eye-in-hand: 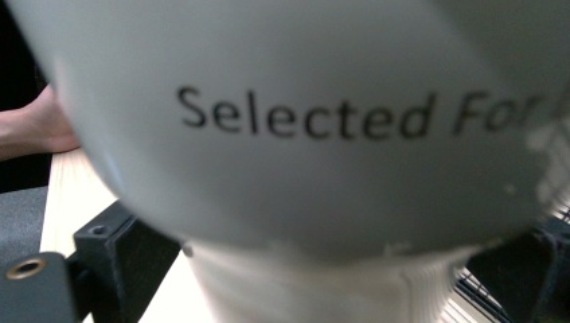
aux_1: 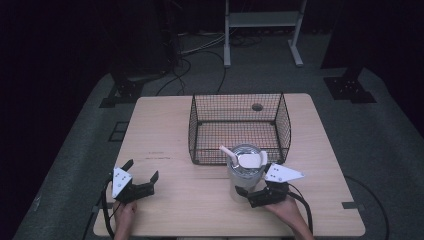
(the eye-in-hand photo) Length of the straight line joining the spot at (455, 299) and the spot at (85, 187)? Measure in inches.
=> ~12.7 inches.
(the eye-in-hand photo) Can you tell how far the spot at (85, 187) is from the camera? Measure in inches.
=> ~11.2 inches.
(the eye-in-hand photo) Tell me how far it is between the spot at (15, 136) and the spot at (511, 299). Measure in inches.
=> ~16.5 inches.
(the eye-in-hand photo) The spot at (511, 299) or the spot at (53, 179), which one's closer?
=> The spot at (511, 299).
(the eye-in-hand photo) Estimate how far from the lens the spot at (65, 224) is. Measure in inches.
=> ~9.6 inches.
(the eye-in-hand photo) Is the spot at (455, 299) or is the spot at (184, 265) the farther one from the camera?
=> The spot at (184, 265).
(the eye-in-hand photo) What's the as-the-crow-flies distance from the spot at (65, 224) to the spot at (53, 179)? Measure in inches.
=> ~3.2 inches.
